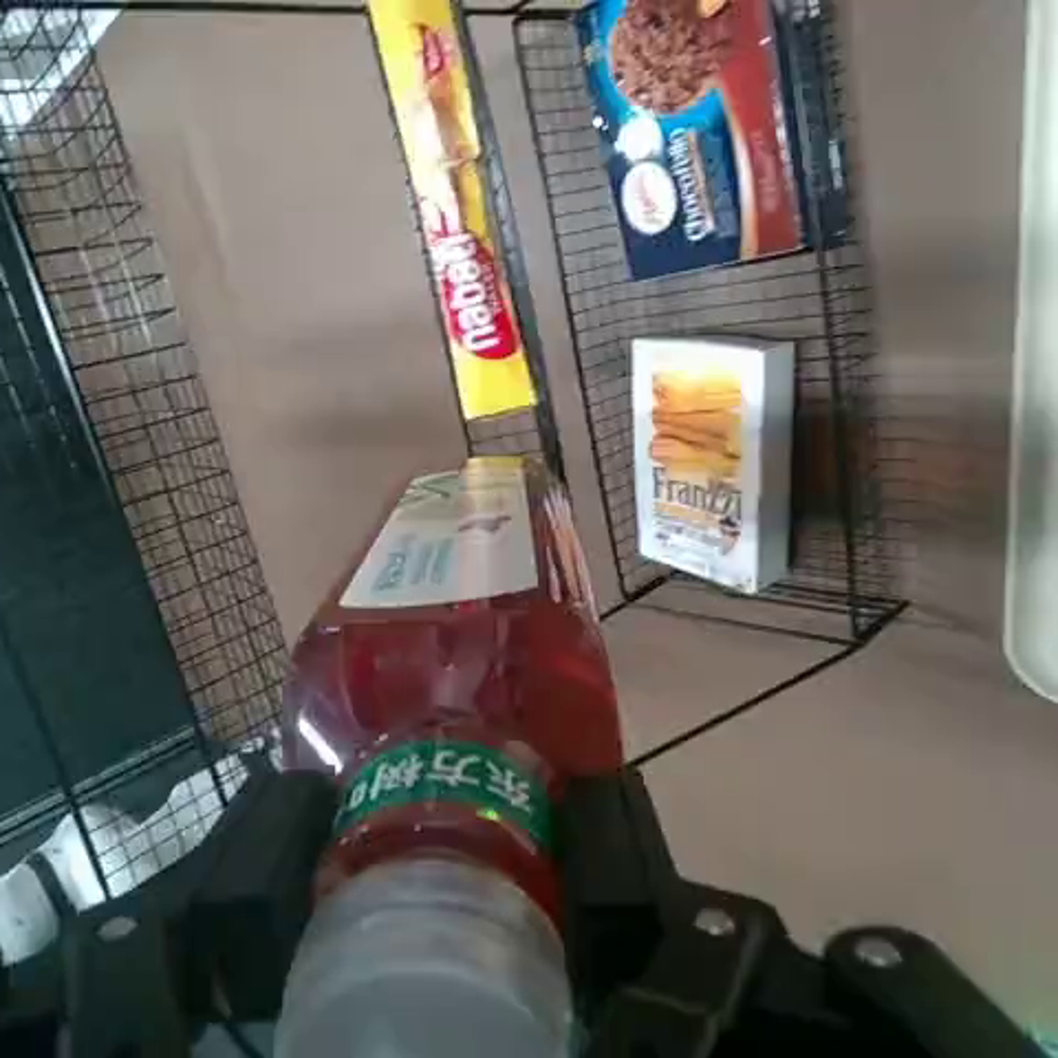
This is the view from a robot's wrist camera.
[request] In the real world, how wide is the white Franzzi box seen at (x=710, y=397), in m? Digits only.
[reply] 0.102
